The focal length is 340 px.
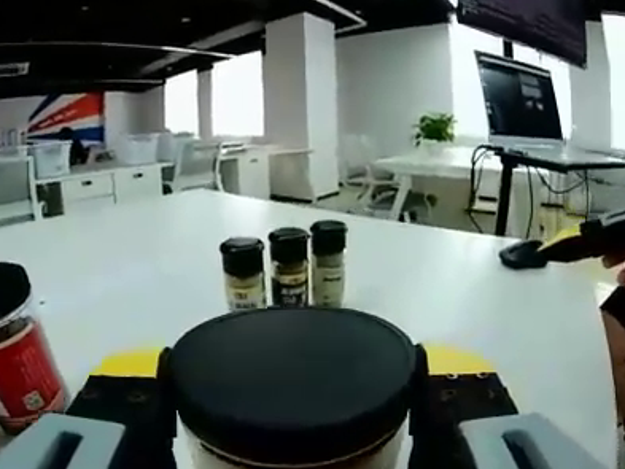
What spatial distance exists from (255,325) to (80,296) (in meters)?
0.406

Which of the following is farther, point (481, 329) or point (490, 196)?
point (490, 196)

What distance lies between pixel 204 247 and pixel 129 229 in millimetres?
239

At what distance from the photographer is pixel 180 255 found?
559mm

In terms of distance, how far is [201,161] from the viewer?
2631mm

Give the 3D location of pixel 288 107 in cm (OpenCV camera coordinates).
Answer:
(-30.3, -165.1, 415.9)

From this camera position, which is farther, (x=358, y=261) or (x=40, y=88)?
(x=40, y=88)

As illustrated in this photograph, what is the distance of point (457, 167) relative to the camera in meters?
1.916

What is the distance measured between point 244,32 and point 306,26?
1334mm

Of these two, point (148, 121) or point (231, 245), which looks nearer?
point (231, 245)

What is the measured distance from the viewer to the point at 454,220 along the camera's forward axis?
10.234 ft

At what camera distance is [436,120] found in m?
2.557

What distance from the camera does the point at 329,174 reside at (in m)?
4.483

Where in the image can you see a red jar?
[8, 341]

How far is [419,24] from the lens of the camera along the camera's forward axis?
4029 mm

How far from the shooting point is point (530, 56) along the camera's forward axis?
292.0cm

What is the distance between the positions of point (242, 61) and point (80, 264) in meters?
5.398

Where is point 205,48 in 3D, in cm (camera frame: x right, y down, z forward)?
(-181.4, -314.2, 490.2)

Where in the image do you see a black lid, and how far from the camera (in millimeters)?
[291, 391], 83 millimeters
